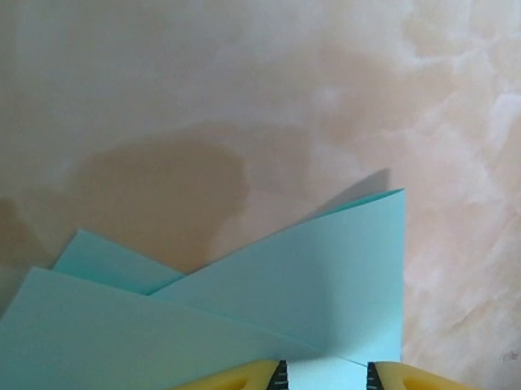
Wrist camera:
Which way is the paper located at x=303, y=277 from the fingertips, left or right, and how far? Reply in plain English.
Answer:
I'd say 0.4 centimetres to the left.
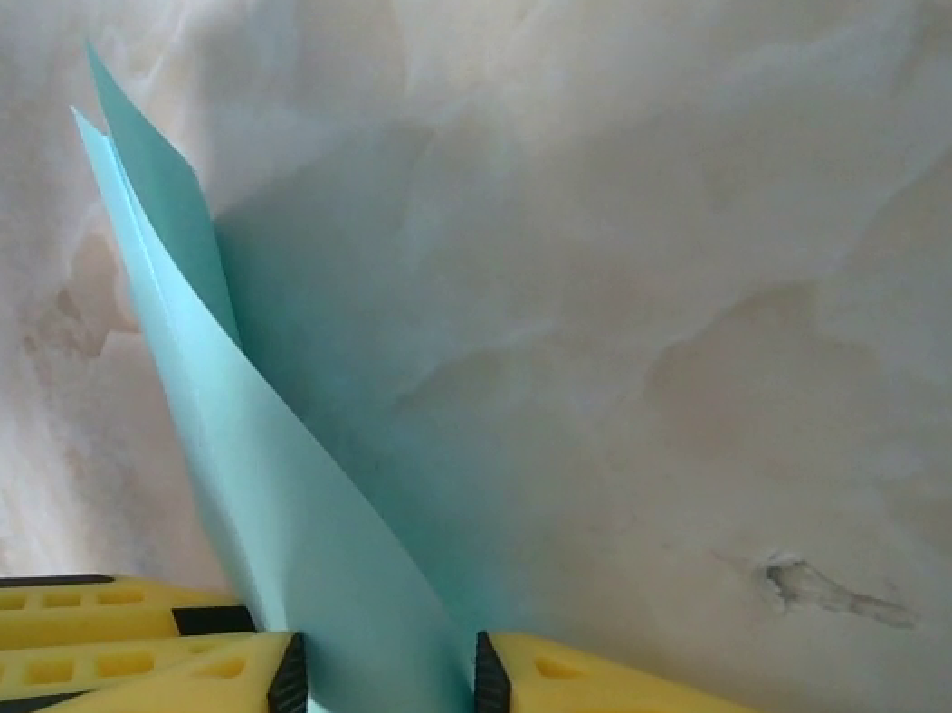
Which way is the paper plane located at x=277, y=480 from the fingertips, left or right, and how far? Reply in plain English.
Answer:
I'd say 1.6 centimetres to the left.
